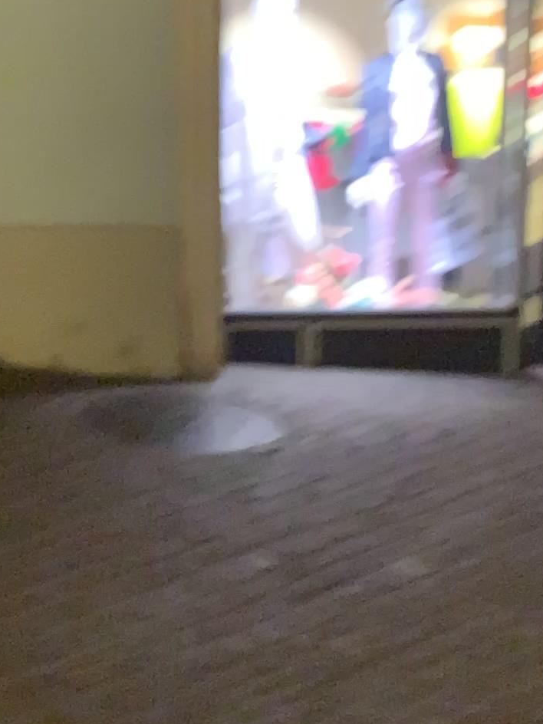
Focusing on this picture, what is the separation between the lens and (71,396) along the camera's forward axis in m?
4.72

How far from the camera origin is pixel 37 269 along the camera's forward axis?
4.92 m

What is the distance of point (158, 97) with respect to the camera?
4.90m

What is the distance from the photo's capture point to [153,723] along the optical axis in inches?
96.2

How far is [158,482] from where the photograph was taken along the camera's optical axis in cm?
382

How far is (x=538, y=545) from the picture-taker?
3479 millimetres

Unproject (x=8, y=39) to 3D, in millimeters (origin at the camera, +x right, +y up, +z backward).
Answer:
(-1020, 1253, -4801)

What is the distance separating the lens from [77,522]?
3.44 meters

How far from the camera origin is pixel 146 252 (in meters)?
4.98

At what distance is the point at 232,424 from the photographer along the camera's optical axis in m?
4.50

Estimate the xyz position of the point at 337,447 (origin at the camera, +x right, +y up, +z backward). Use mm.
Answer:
(226, -299, -4278)

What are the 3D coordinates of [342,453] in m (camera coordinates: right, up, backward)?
(0.24, -0.31, -4.21)
